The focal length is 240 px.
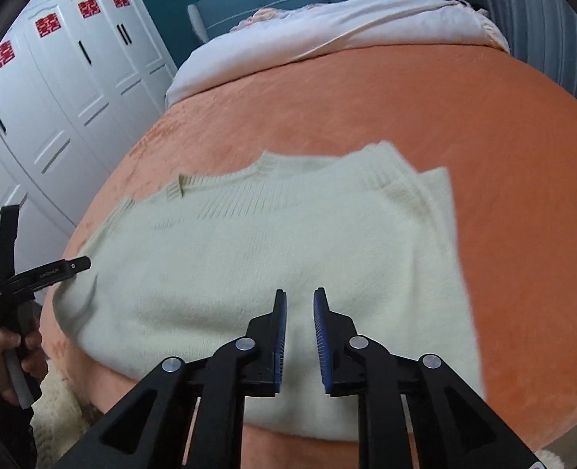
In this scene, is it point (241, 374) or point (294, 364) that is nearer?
point (241, 374)

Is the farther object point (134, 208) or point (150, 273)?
point (134, 208)

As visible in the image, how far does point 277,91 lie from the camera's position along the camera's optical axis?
53.9 cm

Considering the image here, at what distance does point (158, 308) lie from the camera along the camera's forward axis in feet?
0.588

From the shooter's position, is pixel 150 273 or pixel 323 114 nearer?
pixel 150 273

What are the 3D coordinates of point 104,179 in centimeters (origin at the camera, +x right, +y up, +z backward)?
(-109.0, 32.9, -108.3)

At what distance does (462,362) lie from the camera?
106 mm

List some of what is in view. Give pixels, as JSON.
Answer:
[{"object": "white duvet", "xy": [334, 27]}]

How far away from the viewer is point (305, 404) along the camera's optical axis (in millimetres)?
119

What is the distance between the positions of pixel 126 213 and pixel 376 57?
0.796 m

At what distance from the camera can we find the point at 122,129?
1184 mm

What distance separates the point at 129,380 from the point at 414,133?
45.7 cm

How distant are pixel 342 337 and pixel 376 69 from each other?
25.80 inches

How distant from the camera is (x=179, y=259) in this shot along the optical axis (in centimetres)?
21.5

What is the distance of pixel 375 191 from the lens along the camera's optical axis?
0.684ft

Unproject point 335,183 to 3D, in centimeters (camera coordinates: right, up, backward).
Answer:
(4.5, 5.0, -22.8)

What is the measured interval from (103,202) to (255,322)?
630mm

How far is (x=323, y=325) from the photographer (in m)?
0.088
